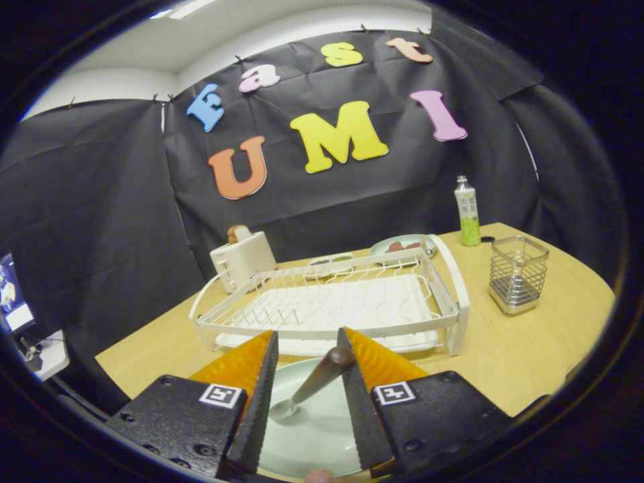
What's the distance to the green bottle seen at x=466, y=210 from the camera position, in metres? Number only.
0.49
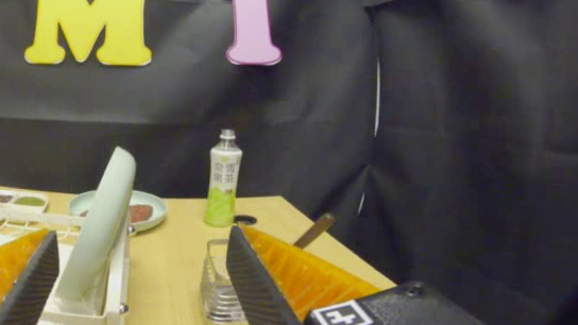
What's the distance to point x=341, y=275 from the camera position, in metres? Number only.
0.12
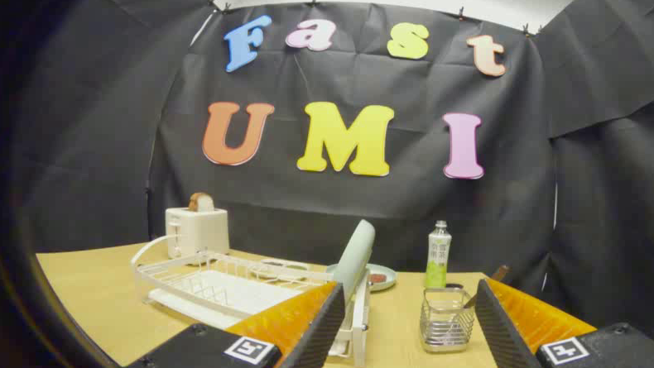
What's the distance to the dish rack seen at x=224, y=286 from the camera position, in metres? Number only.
0.52
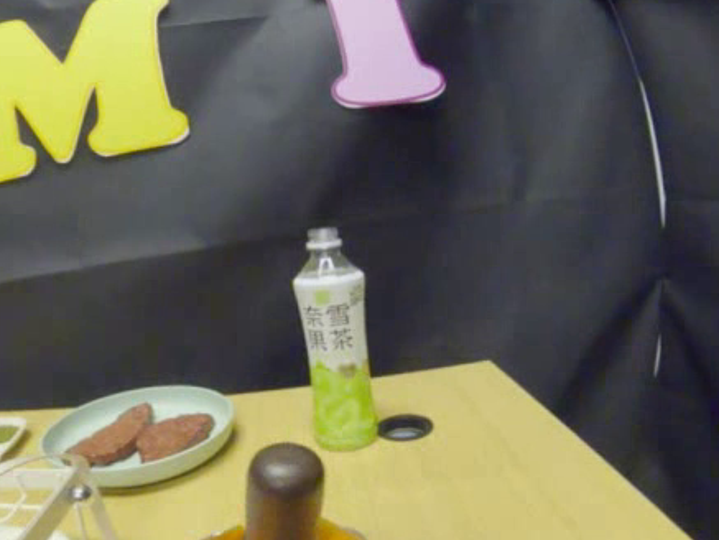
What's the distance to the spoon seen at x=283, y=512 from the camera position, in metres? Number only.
0.09
